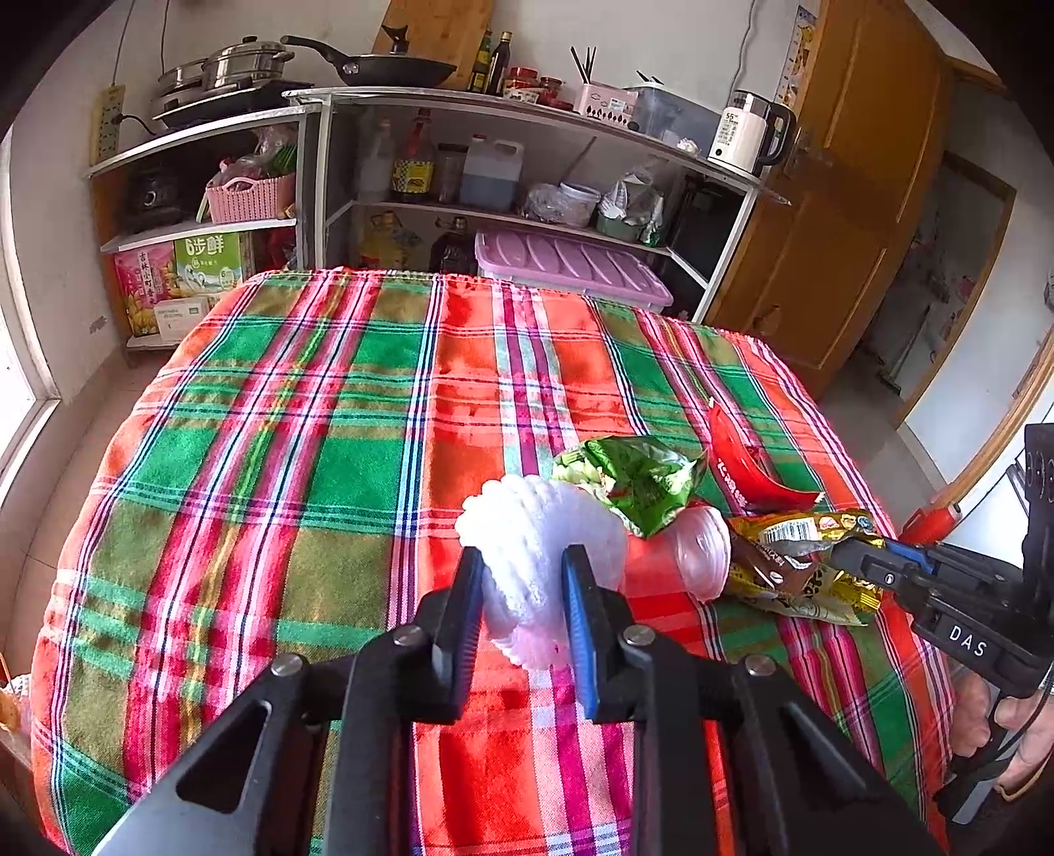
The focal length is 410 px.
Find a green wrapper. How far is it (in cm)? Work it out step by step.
Location: (638, 477)
Edges: (591, 439), (686, 505)
Size in the image = sqrt((686 - 591)**2 + (505 - 439)**2) = 116 px
Actual size ~ 4.7 cm
Distance = focal length * actual size / size in the image = 410 * 4.7 / 116 = 16.6 cm
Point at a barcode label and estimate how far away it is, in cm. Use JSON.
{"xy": [792, 530], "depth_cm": 16.2}
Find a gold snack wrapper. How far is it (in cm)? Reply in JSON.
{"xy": [832, 596], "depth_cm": 16.0}
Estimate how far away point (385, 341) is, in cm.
25.9
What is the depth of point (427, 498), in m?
0.180
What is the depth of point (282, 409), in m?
0.196
